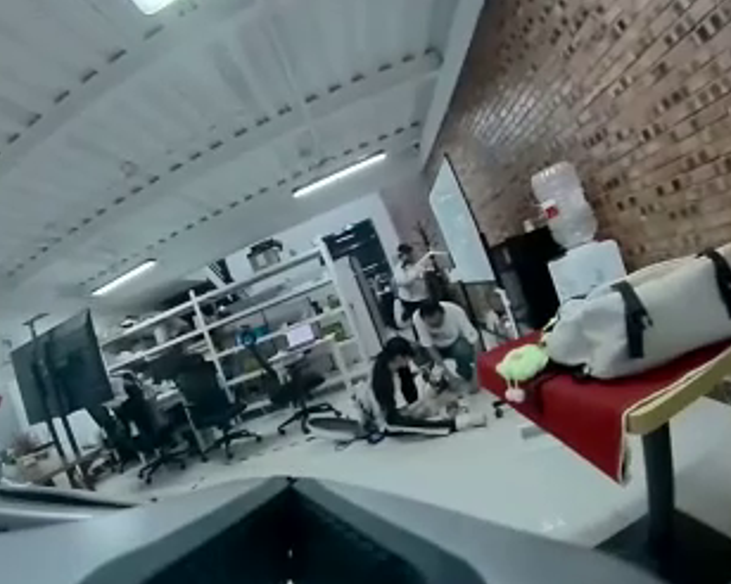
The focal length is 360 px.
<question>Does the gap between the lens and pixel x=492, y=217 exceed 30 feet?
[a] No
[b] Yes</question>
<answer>[a] No</answer>
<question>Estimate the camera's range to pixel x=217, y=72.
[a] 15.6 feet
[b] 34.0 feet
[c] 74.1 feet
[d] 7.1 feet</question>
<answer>[d] 7.1 feet</answer>
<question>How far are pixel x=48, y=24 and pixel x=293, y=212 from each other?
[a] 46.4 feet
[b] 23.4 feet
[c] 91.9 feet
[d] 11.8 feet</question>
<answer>[d] 11.8 feet</answer>
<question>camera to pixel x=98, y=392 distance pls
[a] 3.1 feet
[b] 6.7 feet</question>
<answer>[b] 6.7 feet</answer>
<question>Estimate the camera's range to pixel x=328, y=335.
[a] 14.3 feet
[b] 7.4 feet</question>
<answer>[a] 14.3 feet</answer>
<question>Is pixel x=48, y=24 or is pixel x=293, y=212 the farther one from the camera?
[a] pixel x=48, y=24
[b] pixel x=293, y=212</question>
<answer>[b] pixel x=293, y=212</answer>
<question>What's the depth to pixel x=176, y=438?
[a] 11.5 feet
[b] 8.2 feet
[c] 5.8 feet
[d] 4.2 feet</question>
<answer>[a] 11.5 feet</answer>
